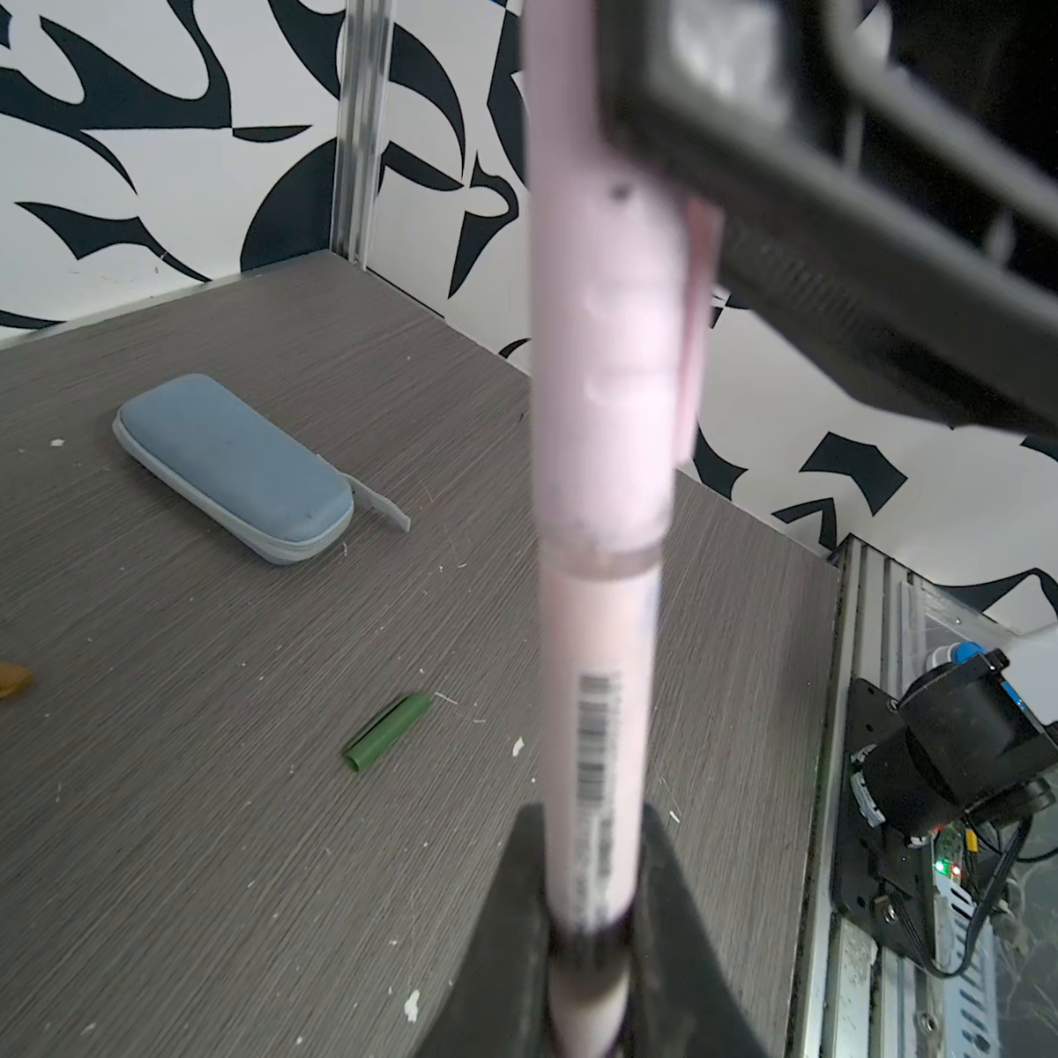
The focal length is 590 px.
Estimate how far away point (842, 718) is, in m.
0.499
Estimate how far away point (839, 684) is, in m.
0.528
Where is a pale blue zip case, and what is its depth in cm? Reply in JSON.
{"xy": [233, 477], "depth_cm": 41.1}
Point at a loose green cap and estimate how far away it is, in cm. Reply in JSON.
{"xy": [385, 730], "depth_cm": 36.0}
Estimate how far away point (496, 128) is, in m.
0.651
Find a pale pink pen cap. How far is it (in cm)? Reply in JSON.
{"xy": [607, 320], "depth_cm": 4.1}
